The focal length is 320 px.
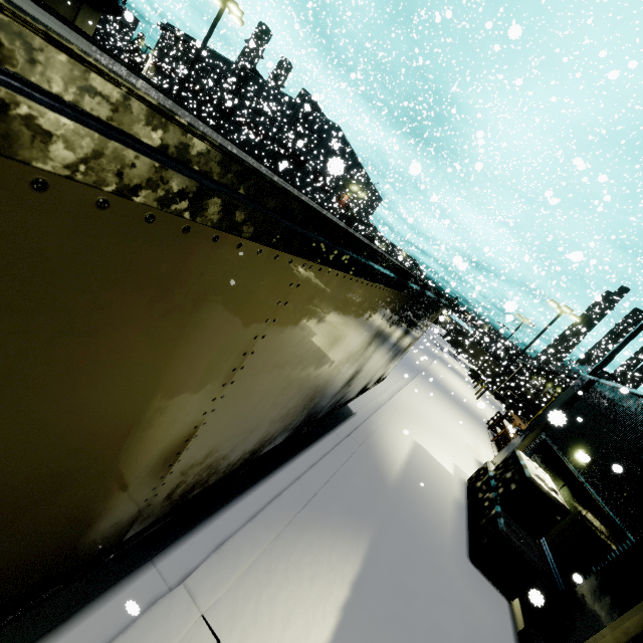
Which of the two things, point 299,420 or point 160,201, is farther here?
point 299,420

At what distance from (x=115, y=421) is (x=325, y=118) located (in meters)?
49.1

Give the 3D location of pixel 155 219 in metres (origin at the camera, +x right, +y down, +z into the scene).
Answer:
(-0.45, -0.28, 0.87)

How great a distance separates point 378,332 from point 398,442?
630 centimetres

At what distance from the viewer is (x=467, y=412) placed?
19.9 meters

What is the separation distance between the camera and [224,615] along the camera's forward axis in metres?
3.09

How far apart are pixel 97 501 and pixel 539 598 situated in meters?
3.97

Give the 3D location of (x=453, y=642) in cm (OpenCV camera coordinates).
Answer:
(188, 457, 457)

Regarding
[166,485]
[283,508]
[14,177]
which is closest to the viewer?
[14,177]

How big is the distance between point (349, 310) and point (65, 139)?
2173mm

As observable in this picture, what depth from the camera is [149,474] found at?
6.32 ft

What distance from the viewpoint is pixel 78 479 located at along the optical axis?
4.68 feet

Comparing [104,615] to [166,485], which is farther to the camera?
[104,615]

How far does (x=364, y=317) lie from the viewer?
3.15 meters

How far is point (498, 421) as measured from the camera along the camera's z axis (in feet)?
65.9

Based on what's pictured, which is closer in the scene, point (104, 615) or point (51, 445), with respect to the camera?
point (51, 445)

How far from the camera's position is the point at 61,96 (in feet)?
2.01

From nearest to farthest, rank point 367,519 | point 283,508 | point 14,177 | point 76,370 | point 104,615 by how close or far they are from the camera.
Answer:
1. point 14,177
2. point 76,370
3. point 104,615
4. point 283,508
5. point 367,519

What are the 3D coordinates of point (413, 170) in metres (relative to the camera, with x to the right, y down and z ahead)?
(1.30, -2.13, 4.54)

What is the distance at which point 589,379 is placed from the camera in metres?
11.0

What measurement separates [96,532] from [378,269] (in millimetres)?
2496

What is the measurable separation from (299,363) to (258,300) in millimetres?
1175

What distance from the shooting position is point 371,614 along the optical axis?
410 cm
